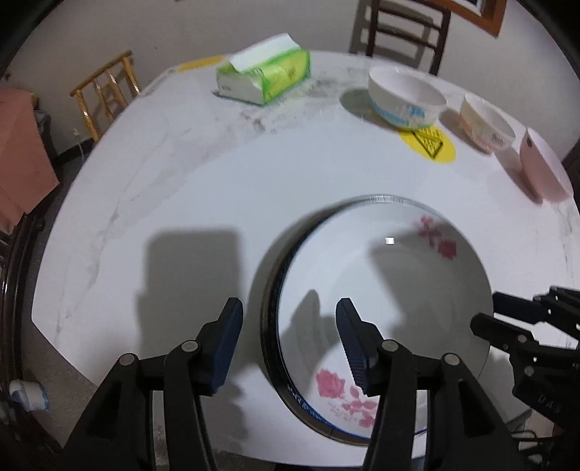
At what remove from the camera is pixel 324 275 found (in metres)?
0.153

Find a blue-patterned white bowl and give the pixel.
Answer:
[405,97]

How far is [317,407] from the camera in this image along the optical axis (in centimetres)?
10.7

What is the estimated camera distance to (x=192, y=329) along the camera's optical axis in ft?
0.554

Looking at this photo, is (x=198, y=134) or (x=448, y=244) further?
(x=198, y=134)

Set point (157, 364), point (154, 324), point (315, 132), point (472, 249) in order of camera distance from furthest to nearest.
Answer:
point (315, 132)
point (154, 324)
point (472, 249)
point (157, 364)

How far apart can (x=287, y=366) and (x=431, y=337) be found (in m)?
0.125

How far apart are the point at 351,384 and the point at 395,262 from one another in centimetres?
10.4

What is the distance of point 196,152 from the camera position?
24.8cm

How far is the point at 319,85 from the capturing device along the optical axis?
302 millimetres

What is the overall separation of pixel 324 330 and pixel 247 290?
0.072 m

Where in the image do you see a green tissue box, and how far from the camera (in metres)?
(264,73), 0.239 metres

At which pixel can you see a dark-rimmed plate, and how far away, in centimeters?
[269, 326], 13.0 centimeters

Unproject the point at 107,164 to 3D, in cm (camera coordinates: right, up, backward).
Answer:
(-30.7, 13.9, -26.6)

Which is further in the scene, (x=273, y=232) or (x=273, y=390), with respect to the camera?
(x=273, y=232)

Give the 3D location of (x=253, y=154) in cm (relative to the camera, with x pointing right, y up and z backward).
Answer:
(-4.1, 10.6, -23.9)

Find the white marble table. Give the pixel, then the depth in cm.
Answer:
(181, 180), 23.1 cm

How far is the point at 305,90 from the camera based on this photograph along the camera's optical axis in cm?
29.6

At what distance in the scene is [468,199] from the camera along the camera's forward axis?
20.6 centimetres

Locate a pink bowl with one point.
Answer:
(544,167)

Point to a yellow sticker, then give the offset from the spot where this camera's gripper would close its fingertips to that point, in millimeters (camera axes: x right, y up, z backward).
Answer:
(429, 144), offset (196, 176, -111)

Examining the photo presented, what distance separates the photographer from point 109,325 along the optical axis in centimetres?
16.9

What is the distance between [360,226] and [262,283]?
0.090 metres
